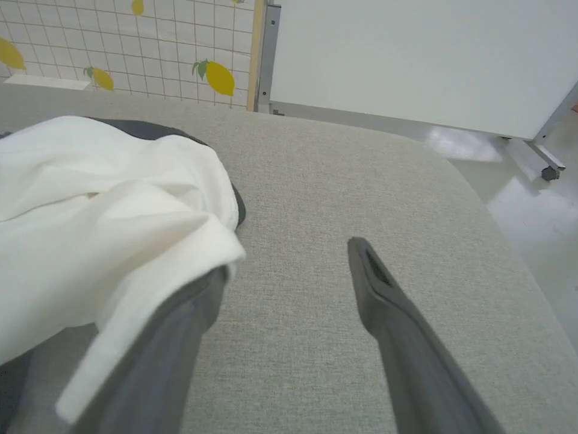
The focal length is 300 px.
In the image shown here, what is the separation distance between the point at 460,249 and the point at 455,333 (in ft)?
0.320

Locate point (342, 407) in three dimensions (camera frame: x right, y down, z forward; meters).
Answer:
(0.032, 0.112, 0.175)

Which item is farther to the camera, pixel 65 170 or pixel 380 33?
pixel 380 33

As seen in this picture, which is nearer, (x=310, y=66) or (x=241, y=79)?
(x=241, y=79)

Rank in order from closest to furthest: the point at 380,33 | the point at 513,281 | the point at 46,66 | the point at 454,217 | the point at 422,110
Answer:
1. the point at 513,281
2. the point at 454,217
3. the point at 46,66
4. the point at 380,33
5. the point at 422,110

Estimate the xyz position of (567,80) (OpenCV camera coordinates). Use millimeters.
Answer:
(1010, -495, 1069)

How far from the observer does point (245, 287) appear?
0.212 meters

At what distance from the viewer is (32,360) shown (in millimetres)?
154

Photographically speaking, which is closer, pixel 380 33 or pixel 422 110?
pixel 380 33

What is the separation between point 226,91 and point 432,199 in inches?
28.63

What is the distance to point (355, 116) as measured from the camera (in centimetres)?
116.1

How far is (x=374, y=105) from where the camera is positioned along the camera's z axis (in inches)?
44.29

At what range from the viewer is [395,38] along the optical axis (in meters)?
0.960

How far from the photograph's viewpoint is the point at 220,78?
33.31 inches

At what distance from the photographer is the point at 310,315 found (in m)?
0.211

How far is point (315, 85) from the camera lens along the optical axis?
1062 millimetres

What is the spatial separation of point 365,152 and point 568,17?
3.617 ft

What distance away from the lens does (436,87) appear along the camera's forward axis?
1083 millimetres

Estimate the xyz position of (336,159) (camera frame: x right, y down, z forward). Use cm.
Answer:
(5.6, -6.9, 35.8)

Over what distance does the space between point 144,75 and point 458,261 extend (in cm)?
91.6

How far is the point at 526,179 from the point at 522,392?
1.237m

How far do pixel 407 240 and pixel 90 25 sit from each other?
3.068ft

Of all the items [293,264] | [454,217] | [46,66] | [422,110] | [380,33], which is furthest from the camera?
[422,110]
